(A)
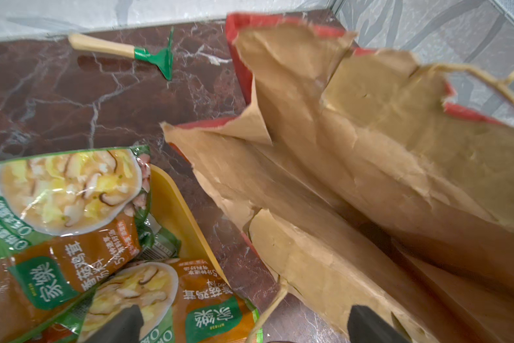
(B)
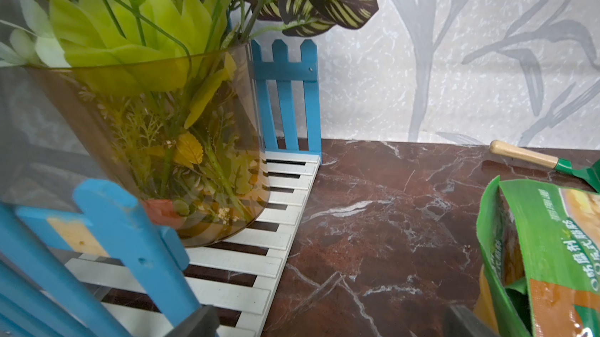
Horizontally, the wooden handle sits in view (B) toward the right.
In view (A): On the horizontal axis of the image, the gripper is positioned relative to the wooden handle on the right.
